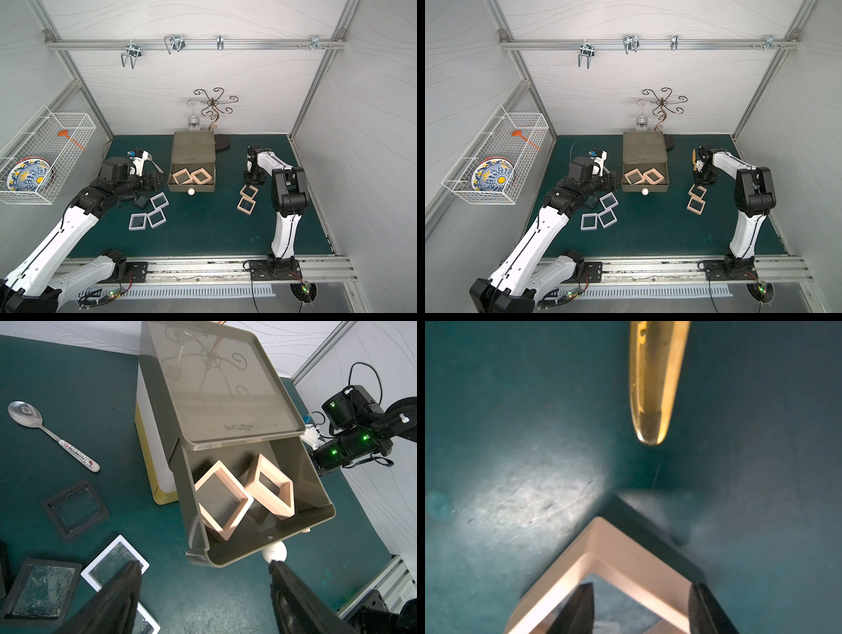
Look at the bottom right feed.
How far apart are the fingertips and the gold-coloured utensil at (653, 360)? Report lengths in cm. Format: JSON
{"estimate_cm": 8.2}

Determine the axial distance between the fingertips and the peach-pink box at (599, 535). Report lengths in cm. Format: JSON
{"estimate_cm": 1.1}

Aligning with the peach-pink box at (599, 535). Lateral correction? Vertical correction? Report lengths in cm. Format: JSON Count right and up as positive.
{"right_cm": -1.8, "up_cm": 2.2}

